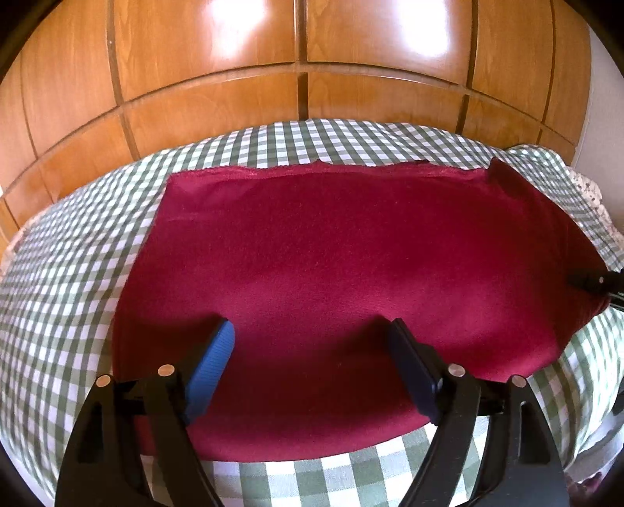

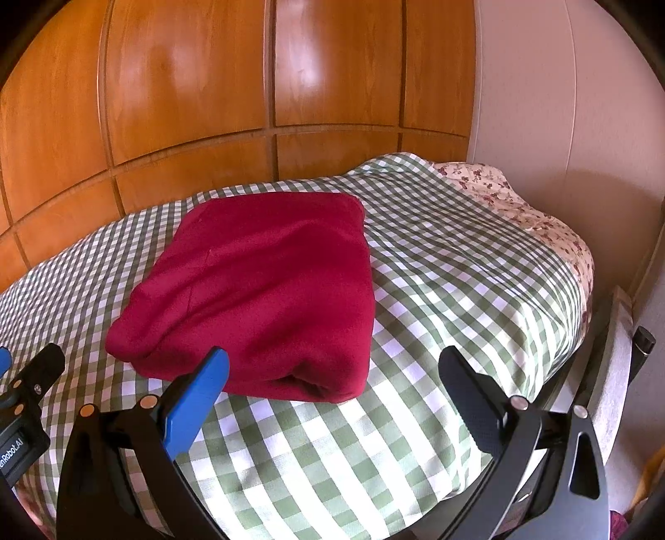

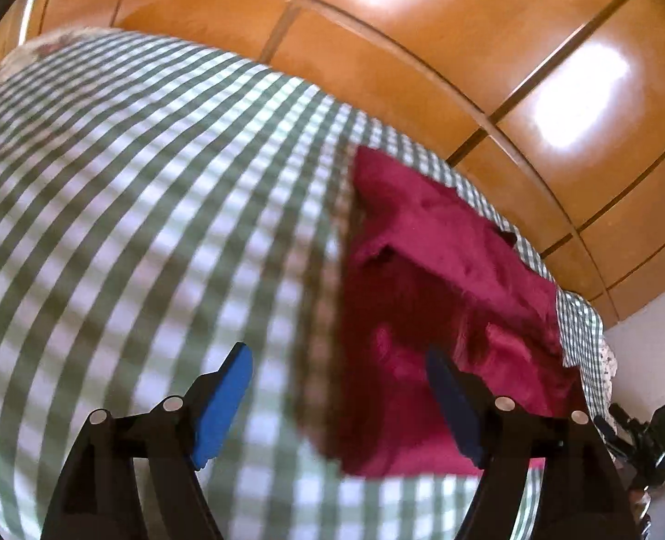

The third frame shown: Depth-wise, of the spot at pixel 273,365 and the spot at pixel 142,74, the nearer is the spot at pixel 273,365.
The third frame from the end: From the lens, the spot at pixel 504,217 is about 158 millimetres away.
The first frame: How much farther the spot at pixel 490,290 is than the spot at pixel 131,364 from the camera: 23 millimetres.
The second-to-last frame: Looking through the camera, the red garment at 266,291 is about 167 millimetres away.
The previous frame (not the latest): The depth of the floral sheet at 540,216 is 479 millimetres.
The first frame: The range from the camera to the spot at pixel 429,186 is 179 millimetres.
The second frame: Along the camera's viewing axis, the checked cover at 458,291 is 265 millimetres out.
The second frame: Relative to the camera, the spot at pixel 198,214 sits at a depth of 264 millimetres.
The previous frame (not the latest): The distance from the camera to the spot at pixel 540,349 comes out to 207 millimetres.
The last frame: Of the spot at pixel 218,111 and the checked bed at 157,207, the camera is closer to the checked bed at 157,207.
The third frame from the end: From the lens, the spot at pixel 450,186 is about 182 millimetres away.
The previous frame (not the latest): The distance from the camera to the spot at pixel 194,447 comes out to 136 millimetres.
